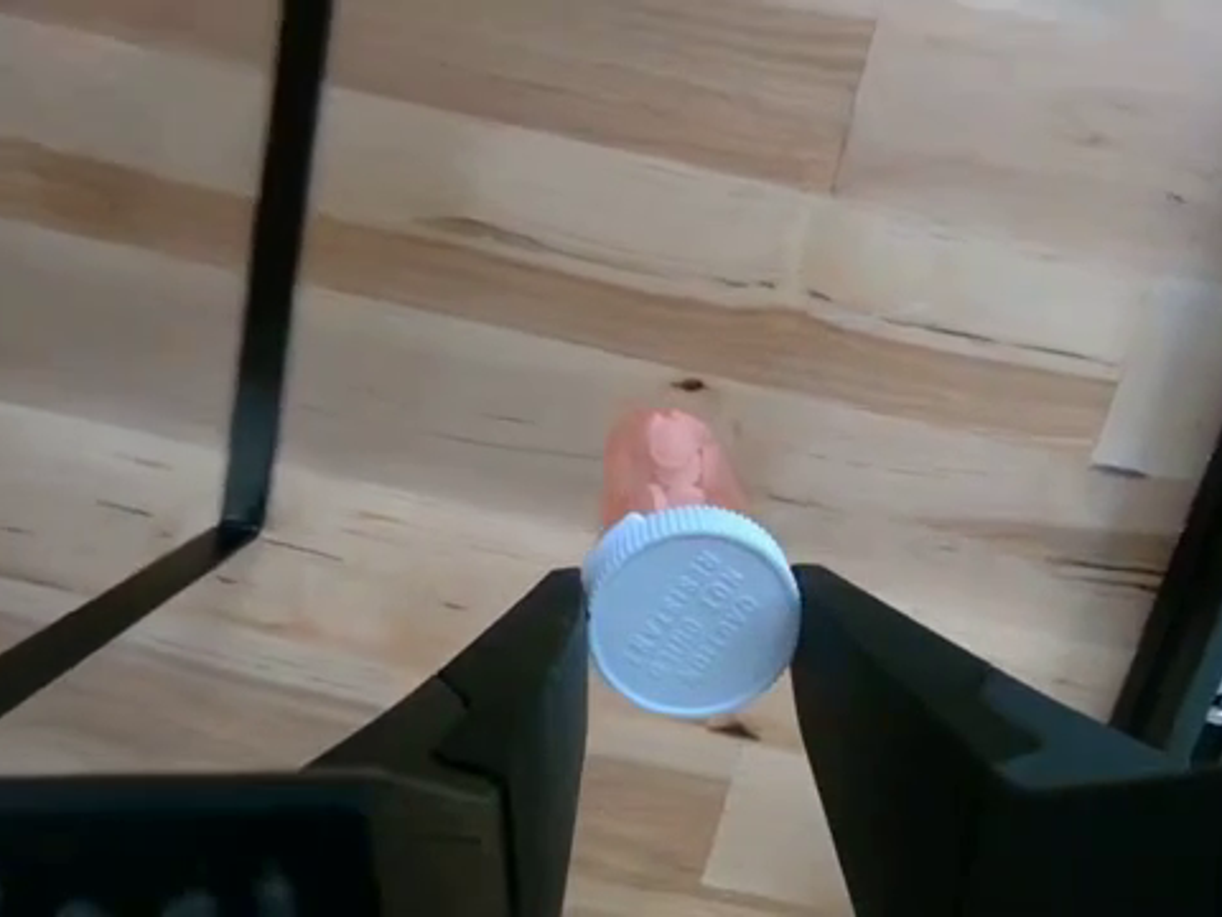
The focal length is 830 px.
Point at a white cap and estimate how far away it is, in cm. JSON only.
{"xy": [686, 571], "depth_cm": 9.6}
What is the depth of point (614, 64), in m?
0.180
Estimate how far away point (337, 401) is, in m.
0.198
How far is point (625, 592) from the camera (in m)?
0.097
